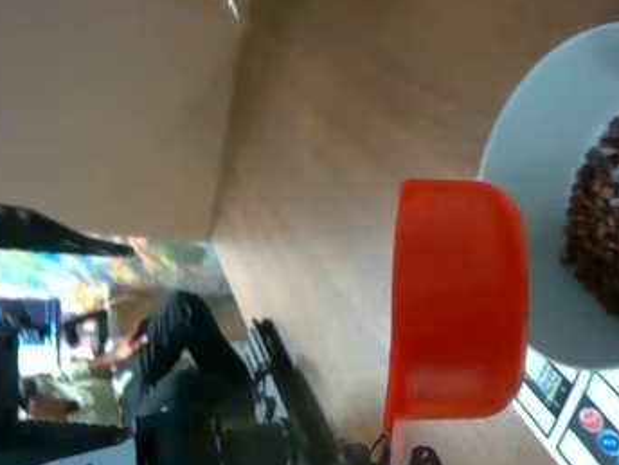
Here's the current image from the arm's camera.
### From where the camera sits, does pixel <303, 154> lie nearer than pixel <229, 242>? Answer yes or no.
Yes

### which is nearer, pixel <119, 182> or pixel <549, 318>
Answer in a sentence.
Depth-wise, of pixel <119, 182> and pixel <549, 318>, the nearer is pixel <549, 318>.

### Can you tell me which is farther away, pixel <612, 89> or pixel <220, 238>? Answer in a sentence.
Of pixel <612, 89> and pixel <220, 238>, the one sitting further away is pixel <220, 238>.

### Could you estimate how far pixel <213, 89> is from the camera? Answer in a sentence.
Relative to the camera, pixel <213, 89> sits at a depth of 98.5 cm.

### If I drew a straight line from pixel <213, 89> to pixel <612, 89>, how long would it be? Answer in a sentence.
Pixel <213, 89> and pixel <612, 89> sit about 82.9 cm from each other.

